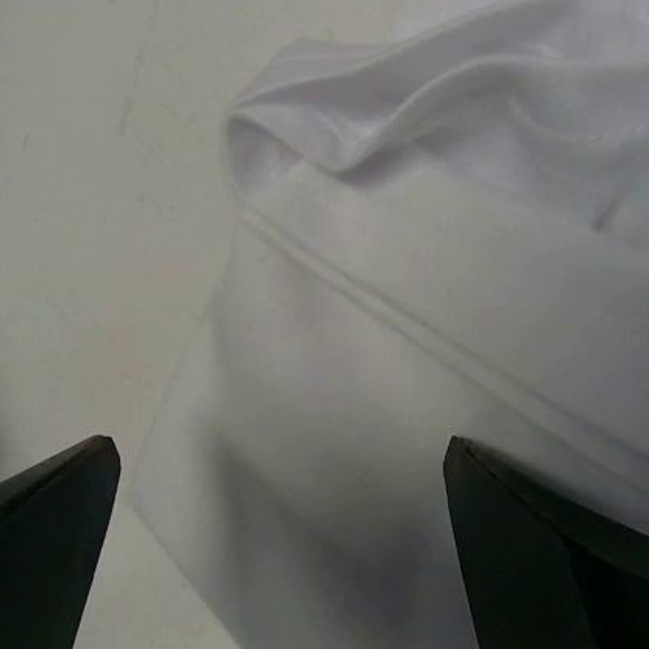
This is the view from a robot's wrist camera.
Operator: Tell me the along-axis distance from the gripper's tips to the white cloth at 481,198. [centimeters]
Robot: 4.8cm.
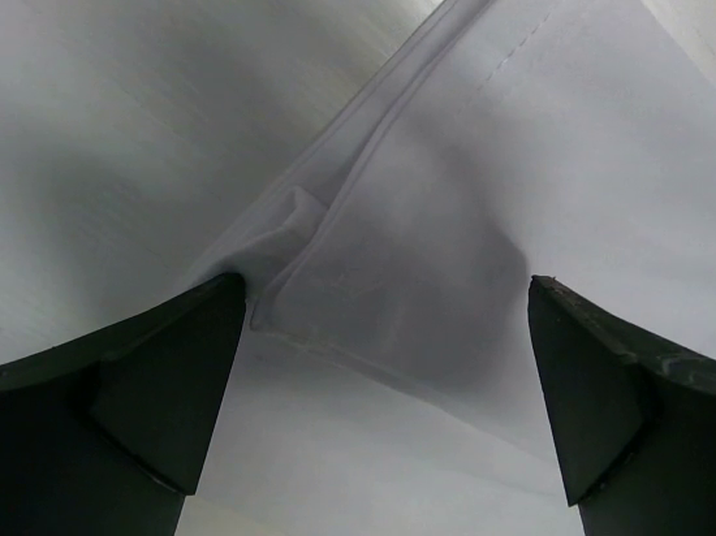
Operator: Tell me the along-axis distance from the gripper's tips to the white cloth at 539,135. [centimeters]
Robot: 2.4cm.
